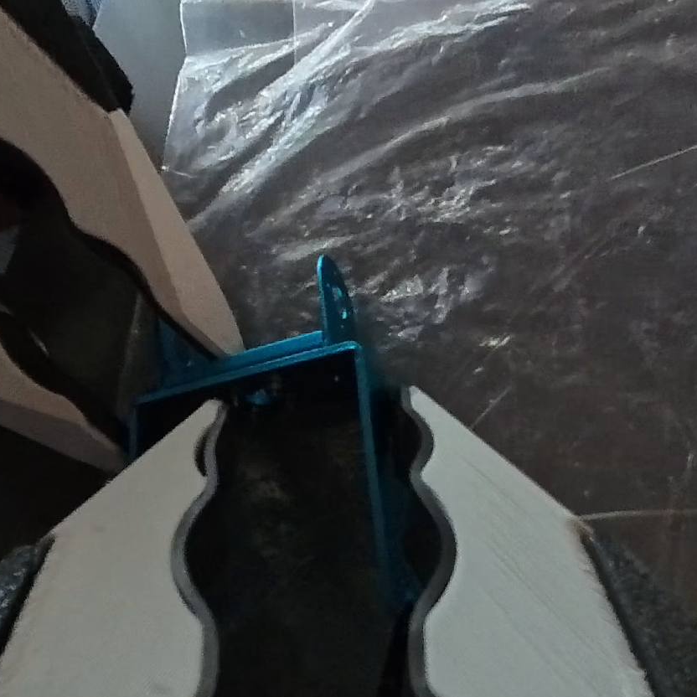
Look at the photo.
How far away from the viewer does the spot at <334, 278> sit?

0.162 metres.

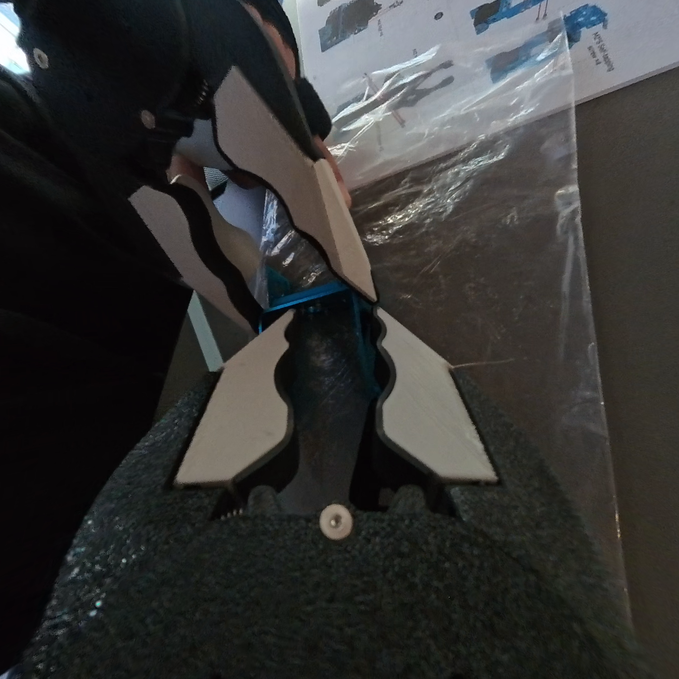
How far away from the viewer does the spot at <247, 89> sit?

0.101 metres.

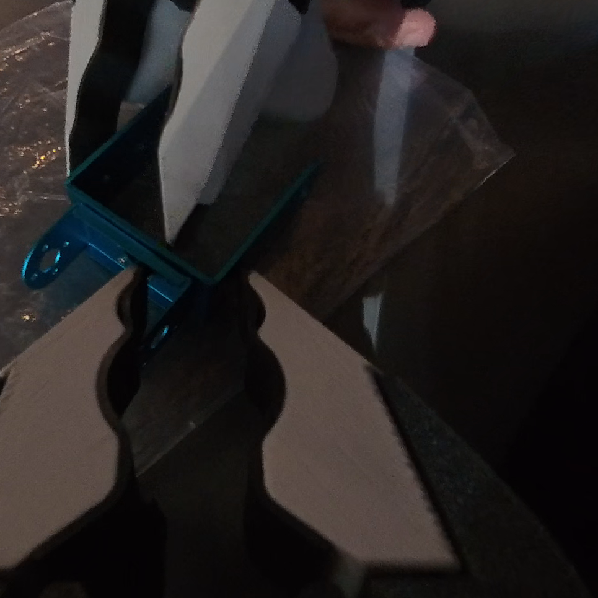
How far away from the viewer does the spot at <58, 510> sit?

0.062 metres.

